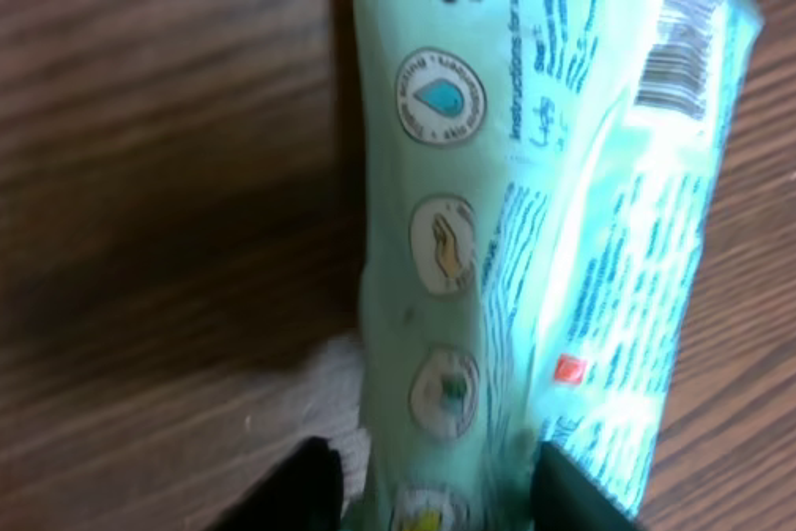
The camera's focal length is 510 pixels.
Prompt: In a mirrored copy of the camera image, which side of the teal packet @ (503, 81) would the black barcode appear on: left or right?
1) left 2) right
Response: 1)

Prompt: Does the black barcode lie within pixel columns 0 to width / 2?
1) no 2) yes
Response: 1)

